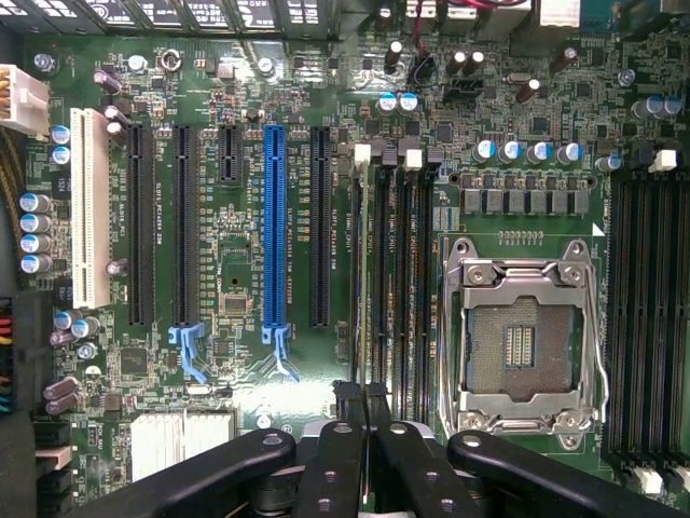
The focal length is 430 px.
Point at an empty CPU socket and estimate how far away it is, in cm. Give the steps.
Pixel: (523, 339)
Opposite edges: (521, 432), (524, 259)
Size in the image = sqrt((524 - 521)^2 + (432 - 259)^2) = 173 px
True size ≈ 8.3 cm
Depth = focal length * true size / size in the image = 430 * 8.3 / 173 = 20.6 cm
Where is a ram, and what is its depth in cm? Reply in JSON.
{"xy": [363, 282], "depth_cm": 19.5}
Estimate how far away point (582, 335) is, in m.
0.20
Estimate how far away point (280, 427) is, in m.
0.20
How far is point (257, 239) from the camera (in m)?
0.20
